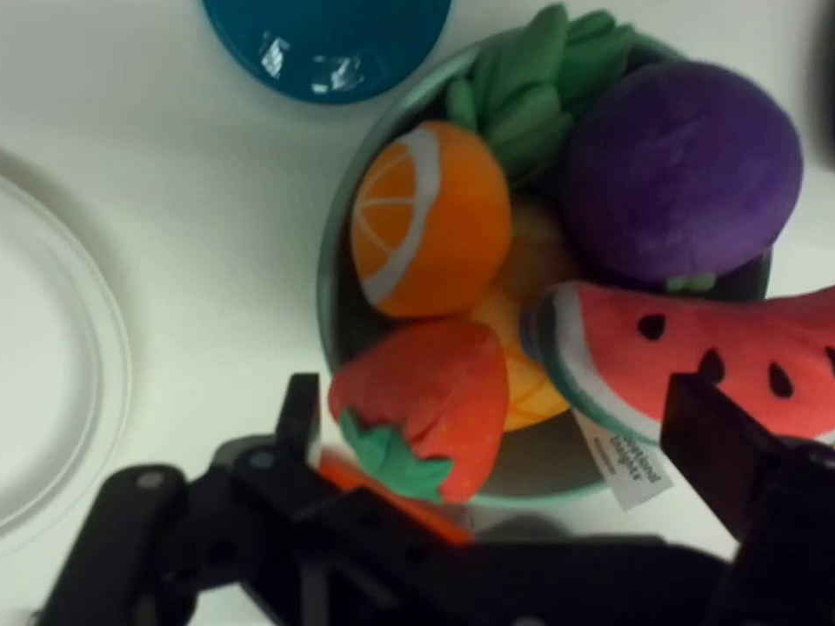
Of the two sideways gaps around the purple plum, is the gap to the left border the larger one? Answer: Yes
In a left-right mirrored copy of the photo, which side of the yellow-orange pineapple is the purple plum on, right or left? Answer: Left
If this image loads line by line from the top down, which of the purple plum or the yellow-orange pineapple appears on screen first? Answer: The purple plum
